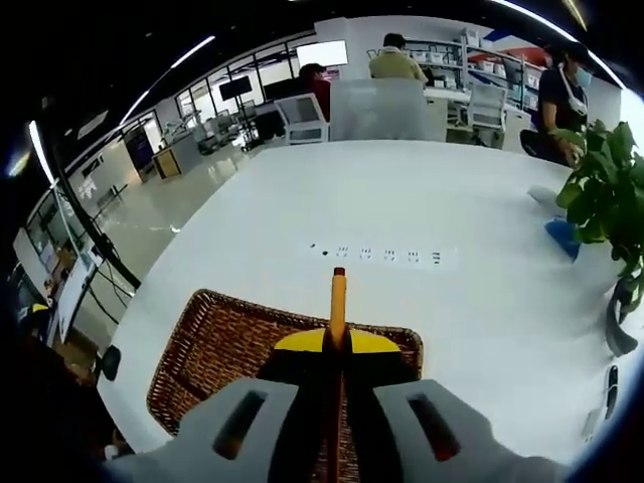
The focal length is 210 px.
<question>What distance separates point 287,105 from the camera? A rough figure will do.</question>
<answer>171 cm</answer>
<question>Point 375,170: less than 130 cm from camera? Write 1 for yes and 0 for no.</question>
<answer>1</answer>
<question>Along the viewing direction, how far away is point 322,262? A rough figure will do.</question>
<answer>38 cm</answer>
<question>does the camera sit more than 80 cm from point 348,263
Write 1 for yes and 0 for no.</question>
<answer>0</answer>
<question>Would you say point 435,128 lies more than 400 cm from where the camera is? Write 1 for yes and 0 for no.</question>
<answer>0</answer>
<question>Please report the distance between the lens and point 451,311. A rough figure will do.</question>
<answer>27 cm</answer>
